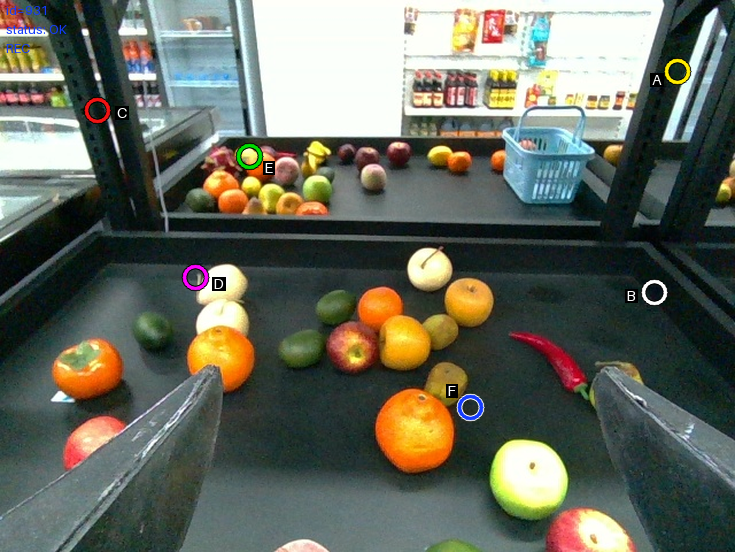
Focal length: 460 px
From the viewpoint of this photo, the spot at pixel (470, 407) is 661 mm away.
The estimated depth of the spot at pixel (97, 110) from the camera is 873 mm.
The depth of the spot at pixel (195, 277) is 972 mm.
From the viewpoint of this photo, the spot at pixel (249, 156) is 1627 mm away.
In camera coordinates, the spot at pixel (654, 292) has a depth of 911 mm.
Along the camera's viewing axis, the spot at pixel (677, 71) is 823 mm out.
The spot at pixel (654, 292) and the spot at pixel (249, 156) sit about 1311 mm from each other.
